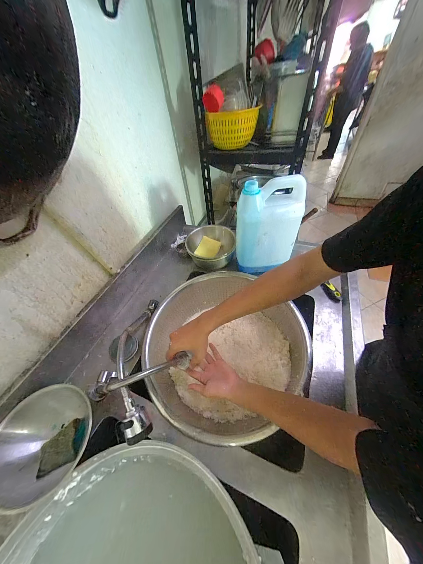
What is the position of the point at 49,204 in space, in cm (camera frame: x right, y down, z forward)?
(-35.0, -16.8, 40.8)

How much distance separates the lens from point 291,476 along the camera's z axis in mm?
362

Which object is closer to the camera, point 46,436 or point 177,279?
point 46,436

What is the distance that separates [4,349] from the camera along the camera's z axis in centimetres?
40.2

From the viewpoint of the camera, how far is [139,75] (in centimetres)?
59.3

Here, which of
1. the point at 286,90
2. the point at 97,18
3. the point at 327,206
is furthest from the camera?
the point at 327,206

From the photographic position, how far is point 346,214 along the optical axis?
7.497ft

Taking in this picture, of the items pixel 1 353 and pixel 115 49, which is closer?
pixel 1 353

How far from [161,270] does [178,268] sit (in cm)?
7.5

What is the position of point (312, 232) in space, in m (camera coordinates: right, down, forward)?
(1.220, -0.596, 2.272)

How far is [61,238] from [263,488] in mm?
686

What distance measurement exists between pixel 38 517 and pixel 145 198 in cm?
83.0

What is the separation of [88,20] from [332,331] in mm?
966

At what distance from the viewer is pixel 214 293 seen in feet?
2.345

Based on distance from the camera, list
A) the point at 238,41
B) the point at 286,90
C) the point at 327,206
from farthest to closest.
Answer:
the point at 327,206 > the point at 238,41 > the point at 286,90

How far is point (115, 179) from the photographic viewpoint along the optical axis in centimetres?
56.3

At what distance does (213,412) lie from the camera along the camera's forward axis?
0.509 metres

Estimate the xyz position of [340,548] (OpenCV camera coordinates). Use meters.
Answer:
(0.205, 0.423, 0.300)

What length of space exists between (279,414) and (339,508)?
6.78 inches

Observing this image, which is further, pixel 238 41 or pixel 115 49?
pixel 238 41

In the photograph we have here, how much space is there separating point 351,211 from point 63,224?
287.1cm

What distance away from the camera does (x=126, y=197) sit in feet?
2.038

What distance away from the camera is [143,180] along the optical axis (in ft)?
2.207
